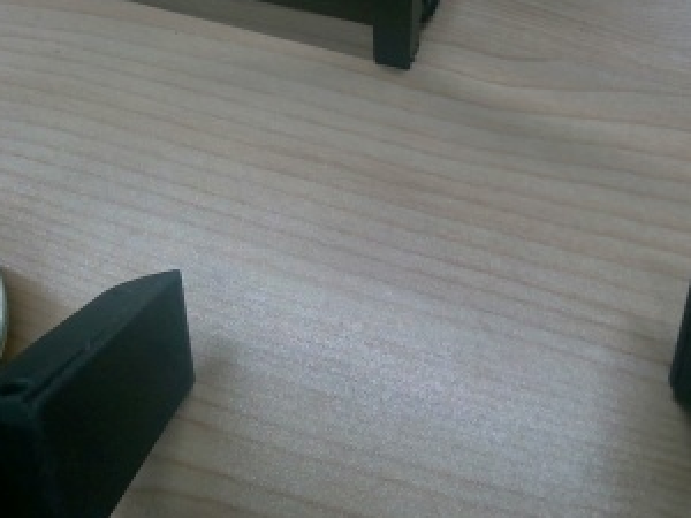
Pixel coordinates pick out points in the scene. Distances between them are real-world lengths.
- Give an estimate of the distance between pixel <178, 348> and pixel <473, 5>.
- About 13.3 cm.
- how far away is pixel <203, 404> from pixel <374, 390>
- About 3.5 cm.
- Please report the distance between the lens and pixel <385, 438>.
- About 9.9 cm.
- Less than 8.5 cm between the lens and pixel <565, 222>? Write 1 for yes and 0 for no.
- 0
- In the actual world, pixel <365, 31> is how far from pixel <565, 222>?
- About 8.2 cm.
- Give the depth of pixel <178, 348> relative to the camera.
- About 8.4 cm.
- I want to know how far pixel <374, 390> is from the camera.
- About 10.3 cm.
